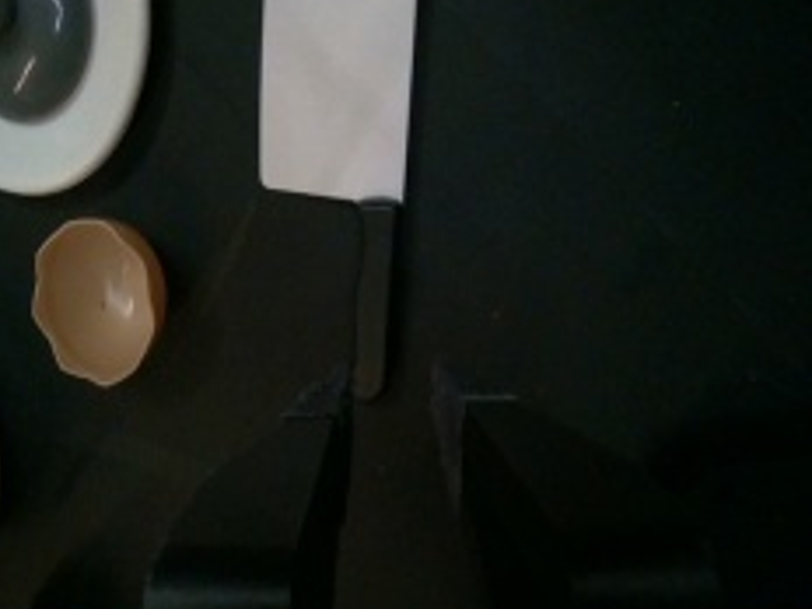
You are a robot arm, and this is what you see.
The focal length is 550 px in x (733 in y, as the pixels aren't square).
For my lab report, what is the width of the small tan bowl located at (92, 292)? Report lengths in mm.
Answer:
roughly 45 millimeters
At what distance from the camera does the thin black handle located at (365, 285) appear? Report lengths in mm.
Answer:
Depth: 203 millimeters.
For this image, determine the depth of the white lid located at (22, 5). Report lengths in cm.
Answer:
It's 18.4 centimeters away.
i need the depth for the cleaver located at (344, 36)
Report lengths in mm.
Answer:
Maybe 191 millimeters.
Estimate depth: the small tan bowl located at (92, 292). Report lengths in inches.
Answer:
Somewhere near 7.8 inches.
